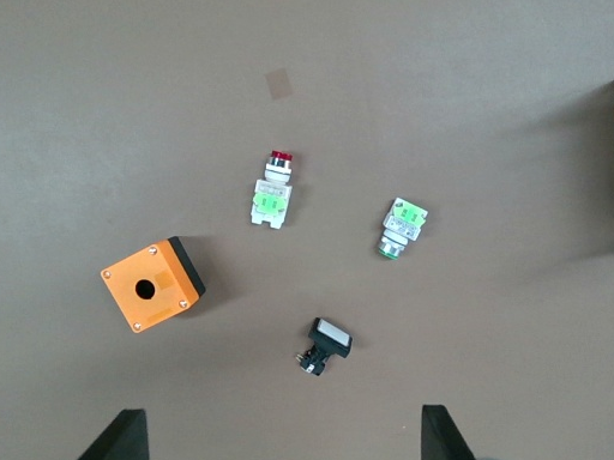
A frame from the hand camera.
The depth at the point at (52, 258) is 560 millimetres.
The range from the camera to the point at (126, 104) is 530 millimetres.
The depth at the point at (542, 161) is 511 millimetres.
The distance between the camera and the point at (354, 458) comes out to 575 millimetres.
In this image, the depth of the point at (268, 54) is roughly 513 millimetres.
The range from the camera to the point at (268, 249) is 543 millimetres.
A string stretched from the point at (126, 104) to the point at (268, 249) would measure 228 millimetres.
